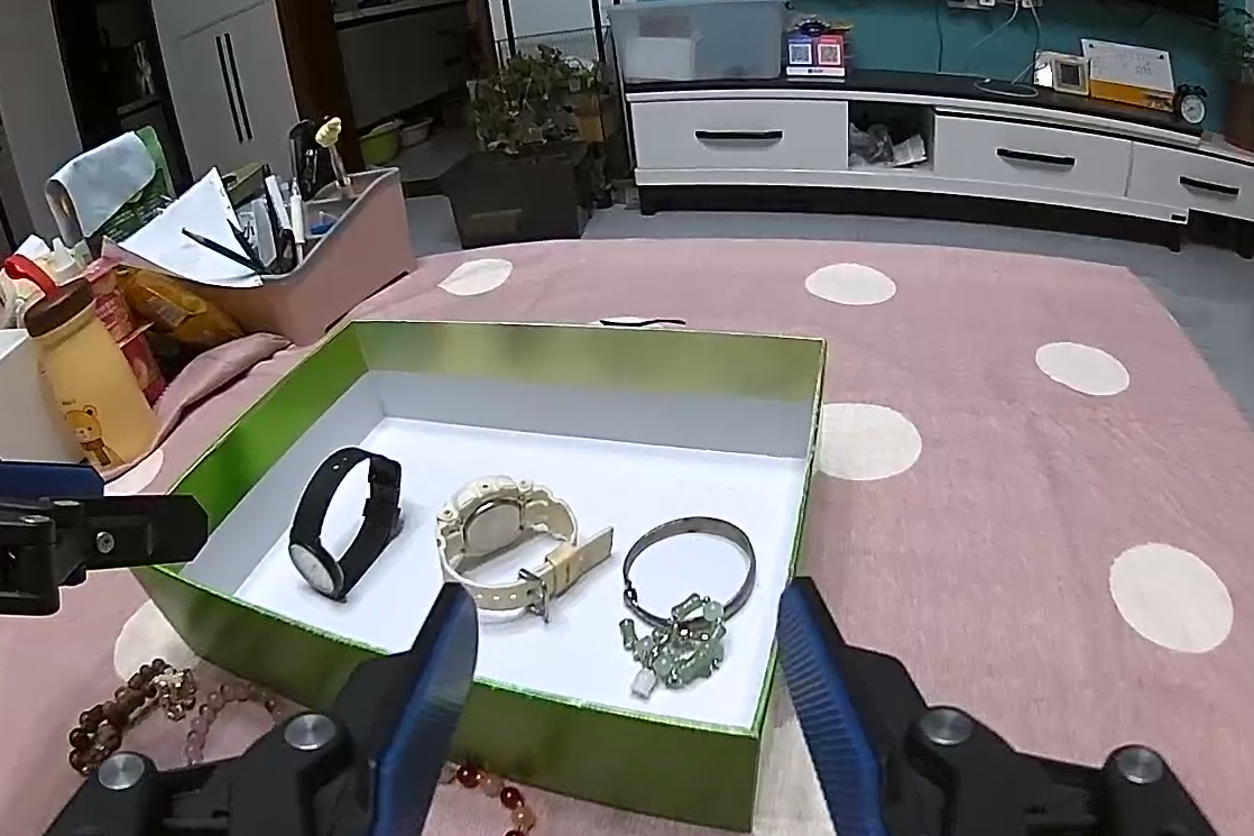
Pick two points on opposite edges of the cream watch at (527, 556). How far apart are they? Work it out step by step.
True size ~ 6.5 cm
Endpoints: (446, 505), (572, 585)
Apparent size = sqrt((572 - 446)**2 + (585 - 505)**2) = 149 px
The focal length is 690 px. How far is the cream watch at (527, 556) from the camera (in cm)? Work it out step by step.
Distance = focal length * true size / apparent size = 690 * 6.5 / 149 = 30.1 cm
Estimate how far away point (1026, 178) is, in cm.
158.5
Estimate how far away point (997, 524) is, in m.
0.299
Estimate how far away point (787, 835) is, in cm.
19.7
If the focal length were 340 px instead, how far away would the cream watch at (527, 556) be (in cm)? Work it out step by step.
Distance = focal length * true size / apparent size = 340 * 6.5 / 149 = 14.8 cm
